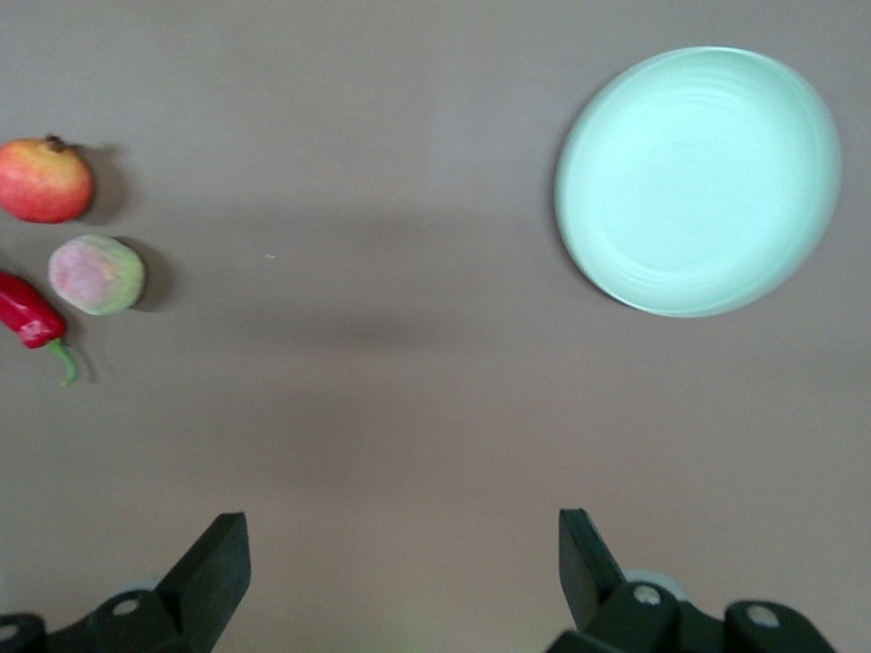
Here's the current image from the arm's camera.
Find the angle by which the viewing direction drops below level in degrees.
approx. 73°
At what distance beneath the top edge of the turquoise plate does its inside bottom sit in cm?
approx. 1.6 cm
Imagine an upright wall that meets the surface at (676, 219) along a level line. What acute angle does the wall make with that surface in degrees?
approx. 88°
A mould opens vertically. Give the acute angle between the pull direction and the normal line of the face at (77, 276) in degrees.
approx. 12°
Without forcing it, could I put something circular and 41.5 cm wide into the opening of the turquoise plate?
nope
